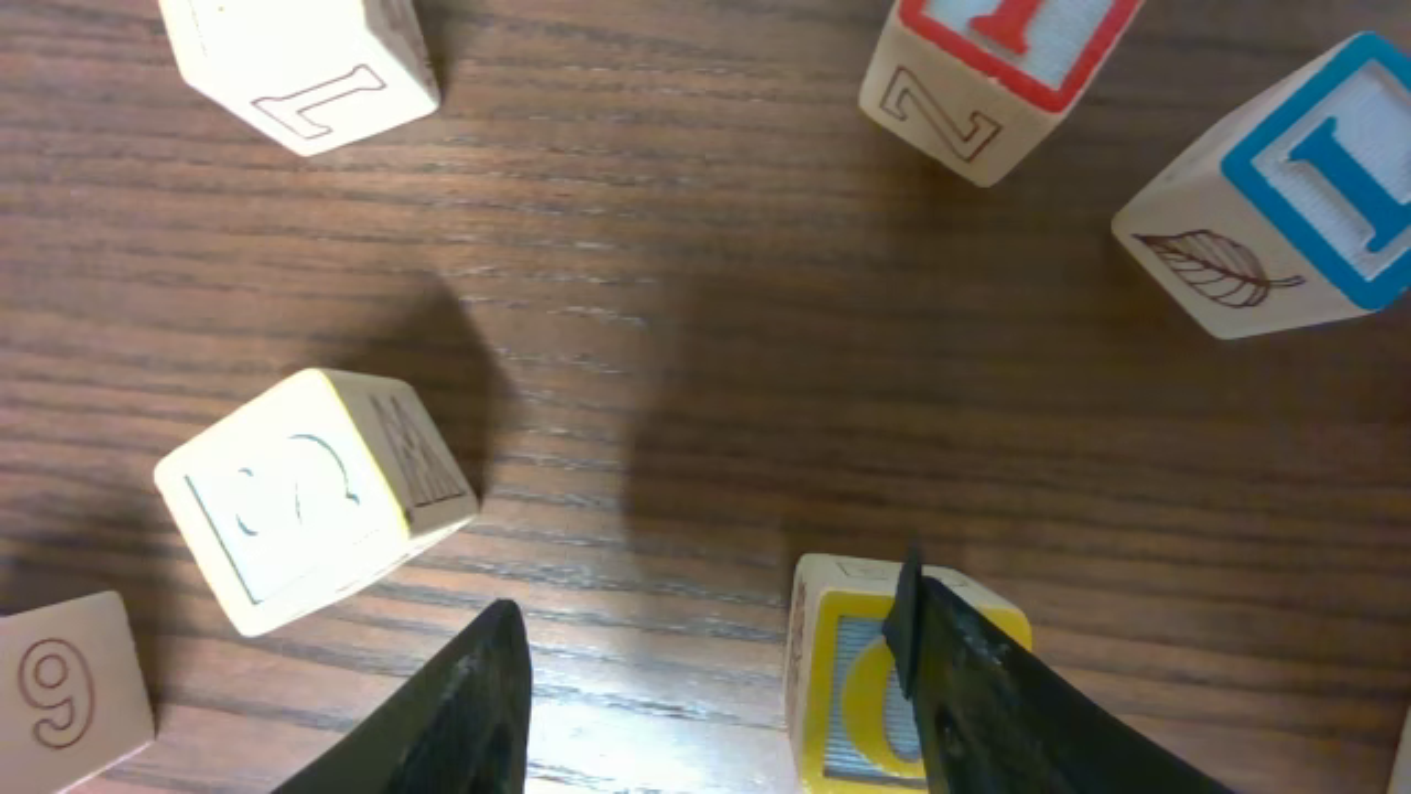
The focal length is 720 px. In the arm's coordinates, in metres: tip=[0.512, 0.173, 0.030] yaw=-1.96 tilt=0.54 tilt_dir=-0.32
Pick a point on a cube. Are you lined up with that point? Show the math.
Cube: pixel (1266, 228)
Going straight down, the gripper lands at: (706, 609)
Offset right in the image ≈ 0.079 m
Offset up in the image ≈ 0.058 m
Image right, in the arm's axes = (cos(yaw), sin(yaw)) = (cos(-1.96), sin(-1.96)) = (-0.379, -0.925)
Image up, in the arm's axes = (-sin(yaw), cos(yaw)) = (0.925, -0.379)
Move = offset right × image right + offset up × image up = 0.079 × (-0.379, -0.925) + 0.058 × (0.925, -0.379) = (0.024, -0.095) m
Target = tip + move = (0.512, 0.173) + (0.024, -0.095) = (0.536, 0.078) m
Distance to move = √(0.024² + (-0.095)²) = 0.098 m
Lined up (within 0.02 m)? 0.098 ≥ 0.02, so no
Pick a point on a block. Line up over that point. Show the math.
Block: pixel (316, 488)
Going straight down, the gripper lands at: (706, 609)
Offset right in the image ≈ -0.056 m
Offset up in the image ≈ 0.021 m
Image right, in the arm's axes = (cos(yaw), sin(yaw)) = (cos(-1.96), sin(-1.96)) = (-0.379, -0.925)
Image up, in the arm's axes = (-sin(yaw), cos(yaw)) = (0.925, -0.379)
Move = offset right × image right + offset up × image up = -0.056 × (-0.379, -0.925) + 0.021 × (0.925, -0.379) = (0.041, 0.044) m
Target = tip + move = (0.512, 0.173) + (0.041, 0.044) = (0.553, 0.217) m
Distance to move = √(0.041² + 0.044²) = 0.060 m
Lined up before the move (within 0.02 m)? 0.060 ≥ 0.02, so no
